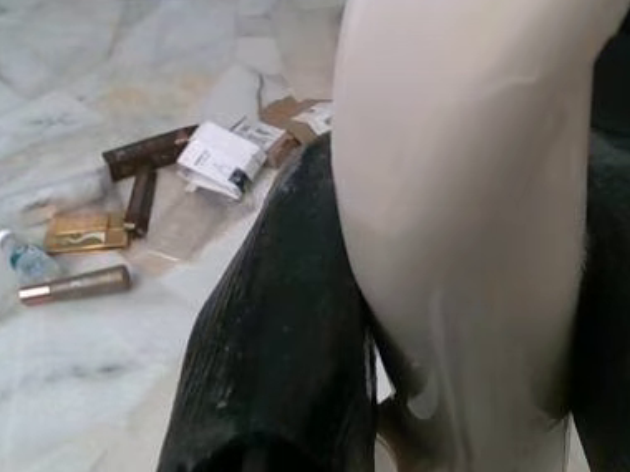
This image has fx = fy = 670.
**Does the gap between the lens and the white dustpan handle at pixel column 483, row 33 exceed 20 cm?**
No

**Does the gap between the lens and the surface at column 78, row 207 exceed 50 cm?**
Yes

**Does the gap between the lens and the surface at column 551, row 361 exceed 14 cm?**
No

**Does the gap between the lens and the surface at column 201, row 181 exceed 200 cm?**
No

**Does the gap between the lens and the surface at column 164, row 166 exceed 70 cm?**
Yes

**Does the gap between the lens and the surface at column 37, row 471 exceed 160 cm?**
No

